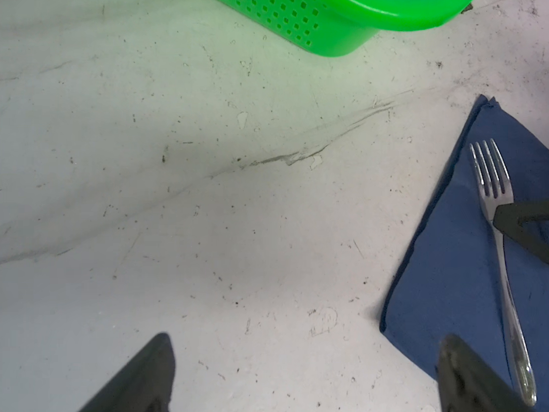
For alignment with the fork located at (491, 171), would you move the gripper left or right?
right
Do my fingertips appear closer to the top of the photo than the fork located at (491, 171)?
no
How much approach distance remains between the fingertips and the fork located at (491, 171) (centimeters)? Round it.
17 centimeters
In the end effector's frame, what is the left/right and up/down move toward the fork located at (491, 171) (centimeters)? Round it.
right: 14 centimeters, down: 3 centimeters
